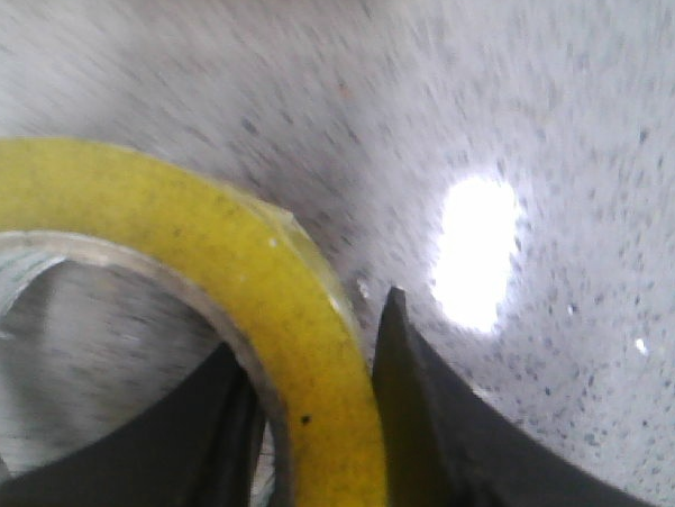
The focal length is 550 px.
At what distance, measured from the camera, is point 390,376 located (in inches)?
4.29

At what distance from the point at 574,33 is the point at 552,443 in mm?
116

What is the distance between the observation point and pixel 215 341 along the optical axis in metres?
0.168

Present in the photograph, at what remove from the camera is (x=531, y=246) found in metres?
0.159

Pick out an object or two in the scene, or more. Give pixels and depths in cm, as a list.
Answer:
- tape (253,272): 9.2 cm

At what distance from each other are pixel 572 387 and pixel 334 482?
0.304 ft

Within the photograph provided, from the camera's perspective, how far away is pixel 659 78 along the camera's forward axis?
0.506 feet

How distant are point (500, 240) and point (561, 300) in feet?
0.079

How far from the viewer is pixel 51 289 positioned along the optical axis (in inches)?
6.71

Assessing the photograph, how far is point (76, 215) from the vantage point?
87 millimetres

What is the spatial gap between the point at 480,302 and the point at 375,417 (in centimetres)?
7.4

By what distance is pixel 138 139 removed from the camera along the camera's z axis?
6.57 inches

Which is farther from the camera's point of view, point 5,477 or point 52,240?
point 5,477

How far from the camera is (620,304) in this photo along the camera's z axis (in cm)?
15.8

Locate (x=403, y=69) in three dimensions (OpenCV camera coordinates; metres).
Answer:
(0.019, -0.054, 0.160)

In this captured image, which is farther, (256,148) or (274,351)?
(256,148)

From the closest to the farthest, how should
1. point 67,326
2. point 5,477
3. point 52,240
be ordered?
point 52,240
point 5,477
point 67,326

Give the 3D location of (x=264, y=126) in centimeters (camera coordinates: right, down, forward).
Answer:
(-2.2, -3.8, 16.4)
